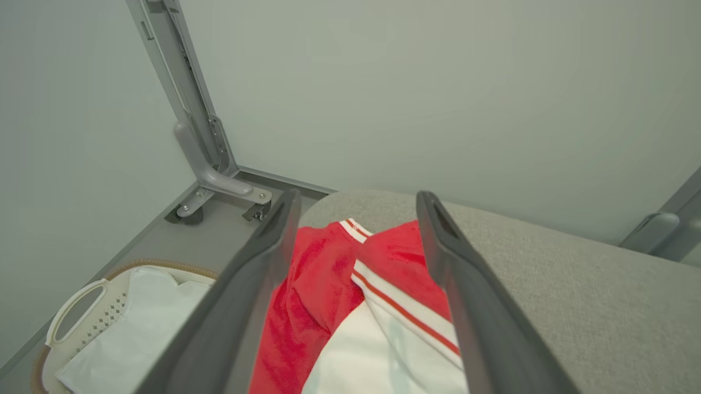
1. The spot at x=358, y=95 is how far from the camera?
About 55.3 cm
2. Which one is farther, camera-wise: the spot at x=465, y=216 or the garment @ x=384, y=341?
The spot at x=465, y=216
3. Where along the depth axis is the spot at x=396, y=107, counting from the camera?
About 53.9 cm
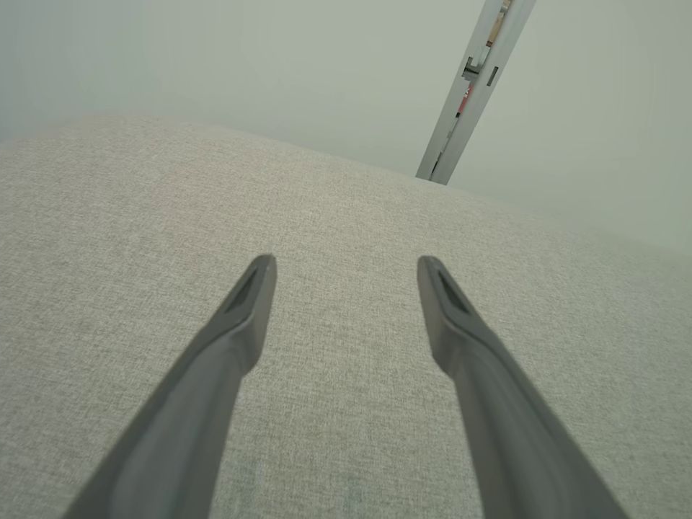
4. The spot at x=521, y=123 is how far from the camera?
About 69.6 cm
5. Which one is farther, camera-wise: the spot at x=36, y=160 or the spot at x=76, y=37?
The spot at x=76, y=37
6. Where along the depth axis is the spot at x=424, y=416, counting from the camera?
About 19.5 cm
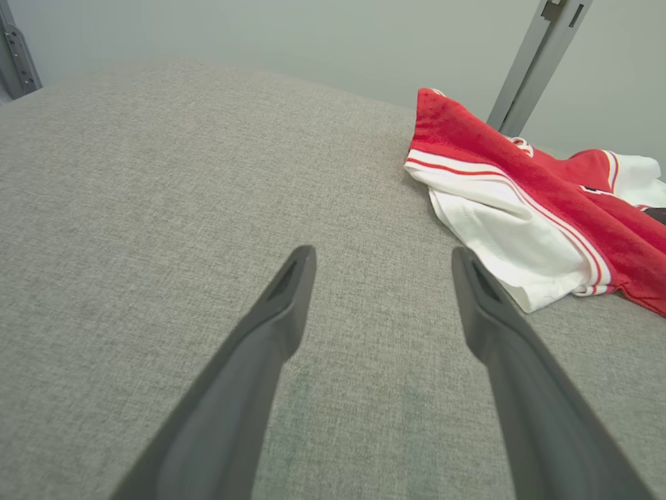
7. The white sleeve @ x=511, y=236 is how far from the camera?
About 19.8 cm
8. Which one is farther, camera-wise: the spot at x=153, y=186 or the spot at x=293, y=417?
The spot at x=153, y=186
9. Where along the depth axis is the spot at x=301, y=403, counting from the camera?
About 14.2 cm
